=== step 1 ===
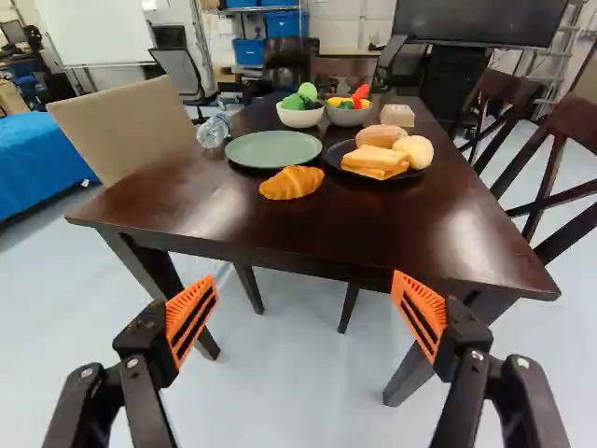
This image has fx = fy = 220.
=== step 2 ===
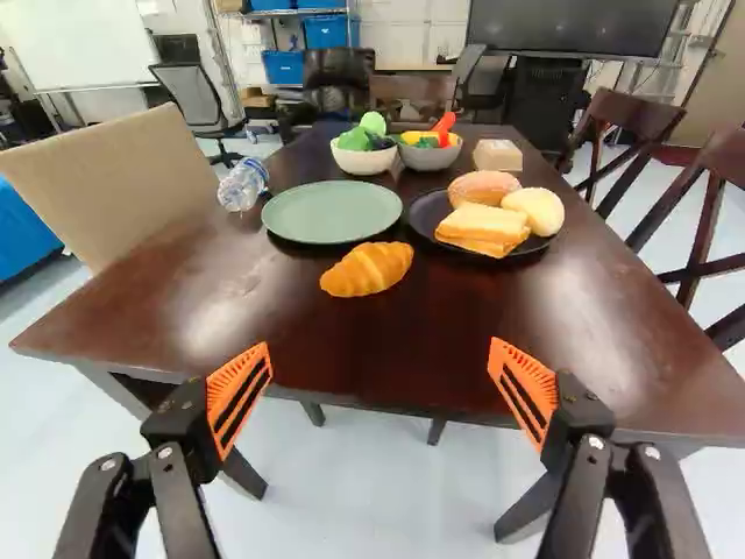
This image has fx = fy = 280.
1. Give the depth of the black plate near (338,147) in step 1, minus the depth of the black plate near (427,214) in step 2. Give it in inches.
3.6
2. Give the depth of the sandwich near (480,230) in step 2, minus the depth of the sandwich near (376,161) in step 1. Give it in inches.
-2.4
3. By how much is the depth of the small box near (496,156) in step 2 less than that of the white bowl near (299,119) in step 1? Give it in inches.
4.5
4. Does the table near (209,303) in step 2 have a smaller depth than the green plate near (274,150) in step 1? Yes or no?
yes
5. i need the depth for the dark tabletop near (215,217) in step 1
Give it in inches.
15.4
